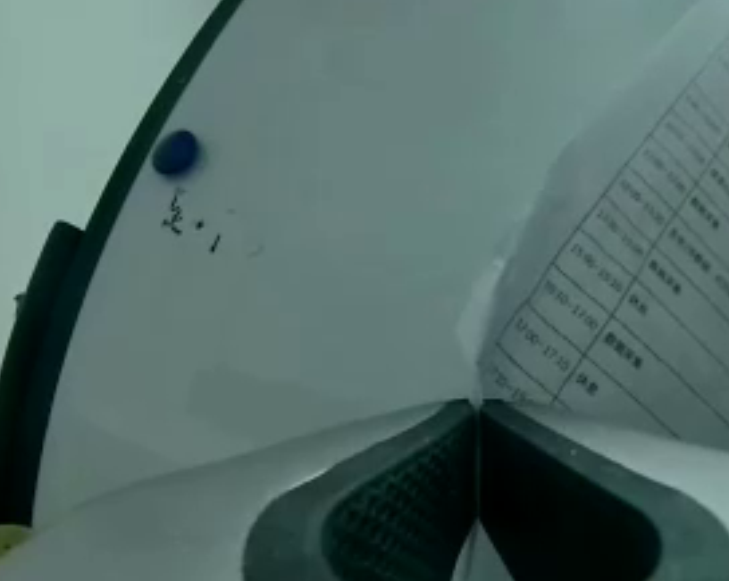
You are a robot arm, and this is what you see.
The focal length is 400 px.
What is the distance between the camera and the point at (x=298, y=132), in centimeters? 22.1 cm
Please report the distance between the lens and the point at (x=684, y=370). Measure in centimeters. 11.8 cm
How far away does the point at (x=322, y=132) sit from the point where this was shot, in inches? 8.6 in
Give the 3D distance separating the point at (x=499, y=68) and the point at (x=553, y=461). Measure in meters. 0.213 m
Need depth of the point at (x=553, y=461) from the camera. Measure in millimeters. 75 mm
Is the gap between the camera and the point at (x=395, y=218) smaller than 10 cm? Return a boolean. False
